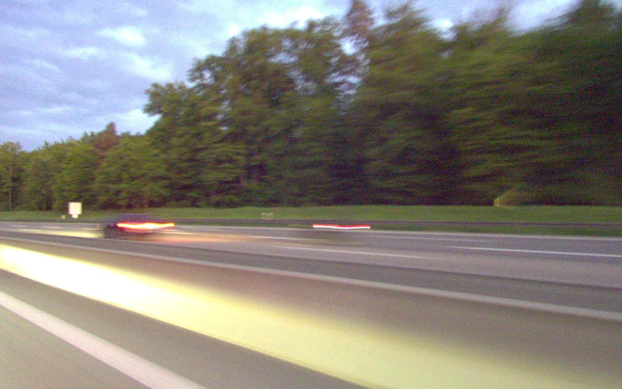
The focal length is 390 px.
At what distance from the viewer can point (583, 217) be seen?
987 inches

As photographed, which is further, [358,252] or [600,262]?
[358,252]

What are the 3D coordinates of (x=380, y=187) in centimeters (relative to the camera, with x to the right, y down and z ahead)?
(722, -71, 4140)

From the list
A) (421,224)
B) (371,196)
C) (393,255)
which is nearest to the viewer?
(393,255)

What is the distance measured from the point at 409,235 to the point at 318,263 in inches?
503

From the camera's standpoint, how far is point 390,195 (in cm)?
4075

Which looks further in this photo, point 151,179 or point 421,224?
point 151,179

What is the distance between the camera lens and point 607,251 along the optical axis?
13.6 meters

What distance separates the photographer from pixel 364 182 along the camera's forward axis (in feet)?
152

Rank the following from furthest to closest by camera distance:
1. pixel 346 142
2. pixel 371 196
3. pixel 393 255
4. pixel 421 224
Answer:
pixel 346 142
pixel 371 196
pixel 421 224
pixel 393 255

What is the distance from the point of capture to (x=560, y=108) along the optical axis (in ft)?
106

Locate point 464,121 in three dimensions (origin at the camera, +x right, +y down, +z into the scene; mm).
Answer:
(12331, -5710, 32710)

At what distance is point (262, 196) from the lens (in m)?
57.9

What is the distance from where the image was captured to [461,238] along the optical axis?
20.3 meters

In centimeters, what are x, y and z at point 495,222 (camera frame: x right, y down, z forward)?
(1101, 166, 2412)

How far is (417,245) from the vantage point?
16.9 meters

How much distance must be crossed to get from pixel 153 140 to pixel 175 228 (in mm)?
66142

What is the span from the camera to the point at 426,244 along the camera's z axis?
55.9ft

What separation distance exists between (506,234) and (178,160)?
185 ft

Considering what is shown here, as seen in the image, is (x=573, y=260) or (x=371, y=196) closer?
(x=573, y=260)

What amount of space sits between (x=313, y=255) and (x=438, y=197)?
33728 millimetres

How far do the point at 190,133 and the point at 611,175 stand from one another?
55894 mm

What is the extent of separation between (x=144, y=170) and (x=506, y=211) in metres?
50.9
